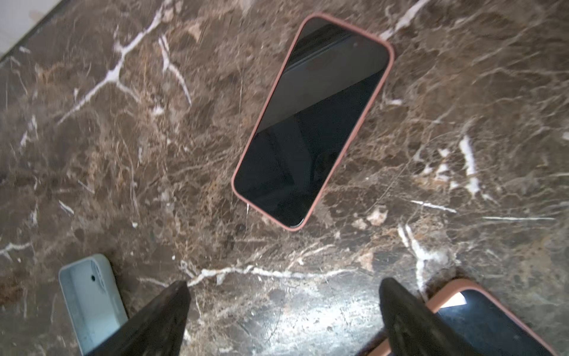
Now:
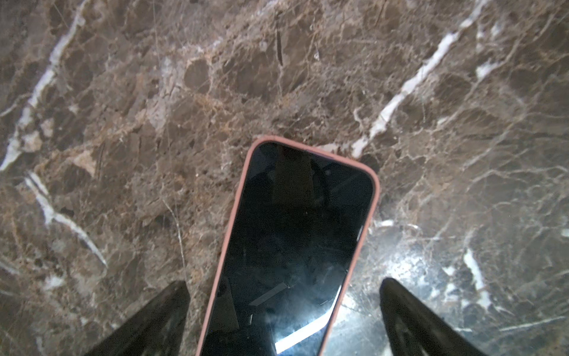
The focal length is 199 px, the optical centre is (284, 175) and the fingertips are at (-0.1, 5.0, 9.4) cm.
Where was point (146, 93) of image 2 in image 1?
out of view
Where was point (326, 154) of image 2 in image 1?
[356, 29]
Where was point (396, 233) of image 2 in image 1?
[402, 112]
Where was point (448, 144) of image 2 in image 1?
[462, 41]
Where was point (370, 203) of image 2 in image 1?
[384, 70]
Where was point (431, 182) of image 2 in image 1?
[441, 72]
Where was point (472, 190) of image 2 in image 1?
[477, 84]
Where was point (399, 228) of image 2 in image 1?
[405, 108]
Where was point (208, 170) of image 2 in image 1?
[270, 44]
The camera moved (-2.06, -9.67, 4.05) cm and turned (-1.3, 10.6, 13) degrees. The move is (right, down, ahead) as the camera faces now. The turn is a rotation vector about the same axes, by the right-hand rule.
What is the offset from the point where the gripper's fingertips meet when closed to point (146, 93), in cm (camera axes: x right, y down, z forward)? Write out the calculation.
In image 1: out of view, so can't triangulate
Estimated depth ≈ 11.6 cm
Right of the camera ≈ -8.1 cm
Down from the camera ≈ -4.5 cm
Offset = (right, down, depth) - fingertips = (-8.1, -4.5, 11.6) - (-0.1, 5.0, 9.4) = (-8.0, -9.5, 2.2) cm
Between the fingers? no
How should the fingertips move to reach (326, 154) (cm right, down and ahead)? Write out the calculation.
In image 1: (356, 29)
Lens distortion: small, but non-square pixels can throw off triangulation
Estimated depth ≈ 10.5 cm
Right of the camera = (x - centre x) * depth / focal length = (326 - 284) * 10.5 / 199 = 2.2 cm
Down from the camera = (y - centre y) * depth / focal length = (154 - 175) * 10.5 / 199 = -1.1 cm
Offset = (right, down, depth) - fingertips = (2.2, -1.1, 10.5) - (-0.1, 5.0, 9.4) = (2.3, -6.1, 1.1) cm
Between the fingers? no
